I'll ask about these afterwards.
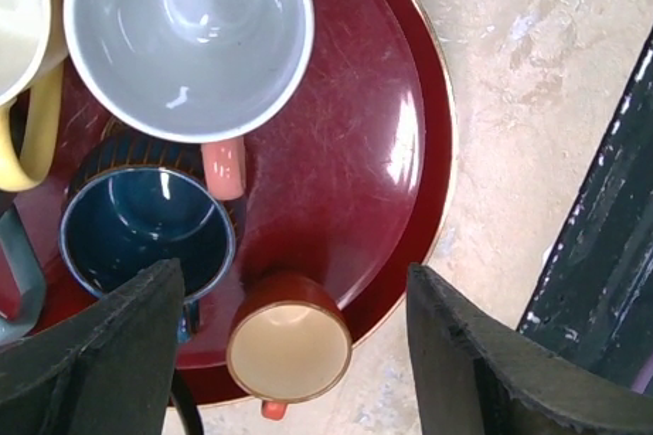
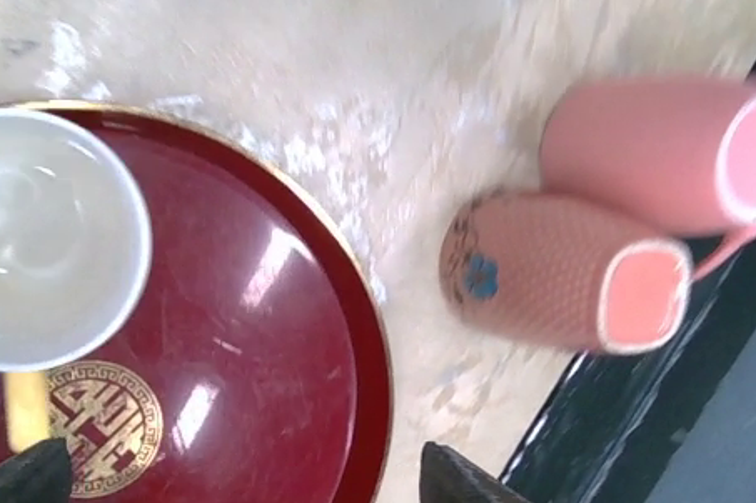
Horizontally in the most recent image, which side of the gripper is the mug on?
right

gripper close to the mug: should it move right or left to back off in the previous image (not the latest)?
right

